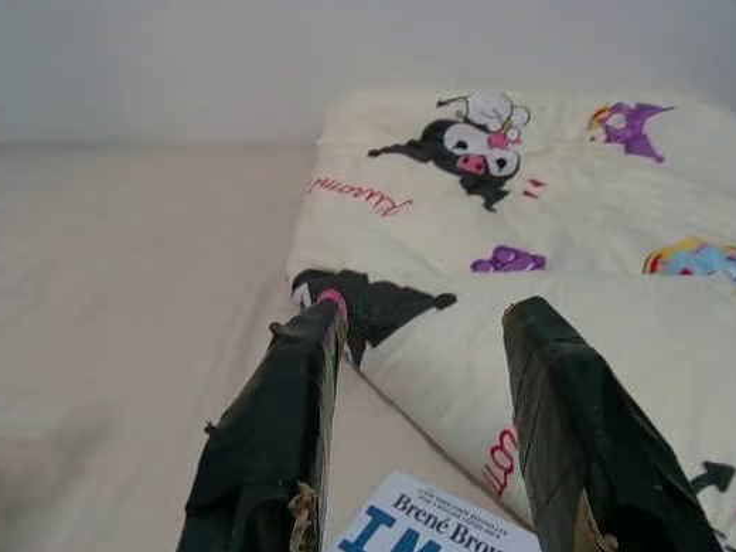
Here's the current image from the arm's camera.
Prompt: How long would a straight line from the point at (79, 513) to the point at (586, 370) be?
A) 0.888 m B) 3.038 m C) 0.480 m D) 1.642 m
Response: C)

Prompt: Can you tell me which is farther away, the point at (582, 85) or the point at (695, 218)?
A) the point at (582, 85) B) the point at (695, 218)
Response: A)

Prompt: Is the point at (595, 169) out past 0.3 m from the camera?
A) No B) Yes
Response: B)

Prompt: What depth would a depth sensor at the camera report for the point at (106, 322)?
A) 0.974 m B) 0.626 m
Response: B)

Prompt: Say the depth of the point at (586, 370).
A) 0.047 m B) 0.078 m
Response: B)

Prompt: How much distance separates the camera from the point at (79, 513)?
A) 0.731 m B) 0.276 m C) 0.449 m D) 0.170 m
Response: C)

Prompt: Check whether the distance from the camera to the point at (358, 363) is below 1 m.
A) Yes B) No
Response: A)

Prompt: Kindly provide the distance between the point at (695, 218) and the point at (595, 169).
A) 0.215 m B) 0.149 m
Response: B)

